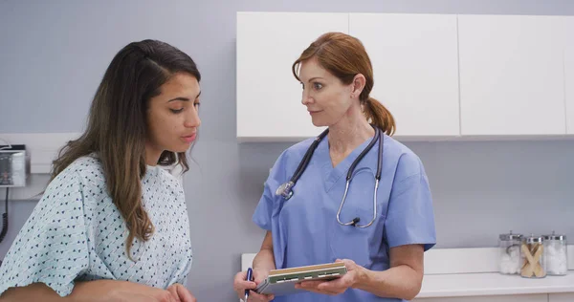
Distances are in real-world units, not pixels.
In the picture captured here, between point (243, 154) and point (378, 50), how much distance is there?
2.74 feet

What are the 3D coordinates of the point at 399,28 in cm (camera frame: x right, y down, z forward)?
(51, -56, 246)

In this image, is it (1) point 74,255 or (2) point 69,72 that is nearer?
(1) point 74,255

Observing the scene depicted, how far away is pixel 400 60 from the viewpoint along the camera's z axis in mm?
2449

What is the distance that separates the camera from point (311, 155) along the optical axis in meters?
1.65

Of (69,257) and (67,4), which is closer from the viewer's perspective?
(69,257)

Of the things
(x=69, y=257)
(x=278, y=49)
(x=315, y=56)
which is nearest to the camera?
(x=69, y=257)

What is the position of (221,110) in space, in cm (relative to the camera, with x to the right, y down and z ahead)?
(-33, -20, 271)

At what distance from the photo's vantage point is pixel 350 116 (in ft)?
5.19

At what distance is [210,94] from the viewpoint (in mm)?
2711

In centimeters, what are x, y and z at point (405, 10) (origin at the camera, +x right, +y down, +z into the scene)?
(62, -73, 282)

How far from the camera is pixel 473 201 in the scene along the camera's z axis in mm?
2824

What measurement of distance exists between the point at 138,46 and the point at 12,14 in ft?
6.05

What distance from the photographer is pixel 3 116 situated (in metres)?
2.65

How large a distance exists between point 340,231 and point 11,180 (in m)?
1.79

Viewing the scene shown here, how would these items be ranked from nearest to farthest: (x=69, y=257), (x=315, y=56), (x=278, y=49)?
(x=69, y=257) < (x=315, y=56) < (x=278, y=49)

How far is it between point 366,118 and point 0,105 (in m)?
1.93

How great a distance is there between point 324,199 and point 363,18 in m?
1.21

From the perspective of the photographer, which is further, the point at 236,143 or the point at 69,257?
the point at 236,143

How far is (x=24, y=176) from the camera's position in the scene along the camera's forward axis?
254 centimetres

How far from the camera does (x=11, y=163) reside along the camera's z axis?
254cm

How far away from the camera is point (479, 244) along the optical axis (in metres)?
2.82

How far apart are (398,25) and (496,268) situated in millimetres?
1324
